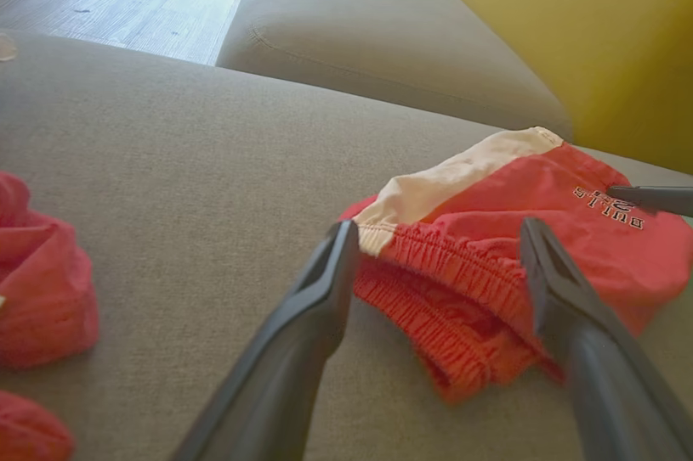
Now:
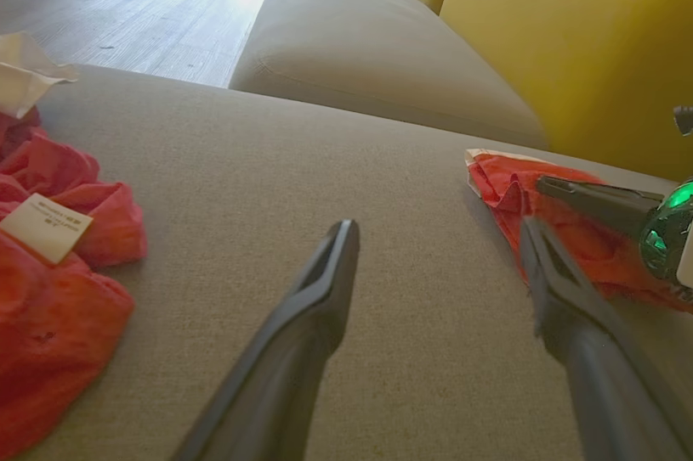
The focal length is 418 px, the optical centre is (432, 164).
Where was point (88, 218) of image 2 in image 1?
out of view
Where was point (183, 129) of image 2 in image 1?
[157, 125]
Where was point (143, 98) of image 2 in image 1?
[105, 80]
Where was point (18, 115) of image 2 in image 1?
out of view
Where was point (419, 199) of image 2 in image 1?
hidden
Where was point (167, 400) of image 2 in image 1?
out of view
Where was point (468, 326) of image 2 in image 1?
[554, 418]
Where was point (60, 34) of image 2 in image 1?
out of view
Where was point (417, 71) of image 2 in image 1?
[432, 49]
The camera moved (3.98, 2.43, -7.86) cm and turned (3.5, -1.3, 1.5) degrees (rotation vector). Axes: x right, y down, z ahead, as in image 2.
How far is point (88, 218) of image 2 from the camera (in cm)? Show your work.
Match in image 1: out of view, so can't triangulate
Estimated depth ~ 19.5 cm
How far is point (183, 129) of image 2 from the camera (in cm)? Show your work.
Match in image 1: (157, 125)
Lens distortion: small
Without the rotation = (157, 125) rotated by (-3.5, 1.3, -1.5) degrees = (171, 158)
Shift in y = 158 - 129 = 29 px
Pixels from centre = 158 - 164 = -6 px
Depth = (focal length * move down - pixels from centre * move ahead) / shift = (418 * 2.43 - (-6) * (-7.86)) / 29 = (1015.74 - 47.16) / 29 = 968.58 / 29 = 33.4 cm
